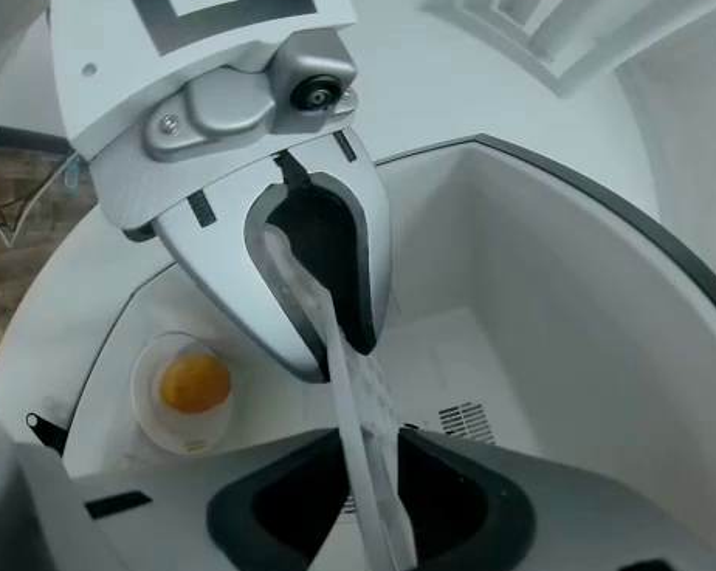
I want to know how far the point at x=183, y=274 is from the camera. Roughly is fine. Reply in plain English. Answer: As far as I can tell, the point at x=183, y=274 is 239 millimeters from the camera.
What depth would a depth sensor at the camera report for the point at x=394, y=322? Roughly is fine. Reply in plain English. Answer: The photo places the point at x=394, y=322 at a depth of 312 millimeters.
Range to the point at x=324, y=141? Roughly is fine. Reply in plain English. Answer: The point at x=324, y=141 has a depth from the camera of 98 millimeters.
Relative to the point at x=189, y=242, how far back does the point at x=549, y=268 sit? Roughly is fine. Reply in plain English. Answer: Seen from the camera, the point at x=549, y=268 lies further off than the point at x=189, y=242 by about 48 millimeters.
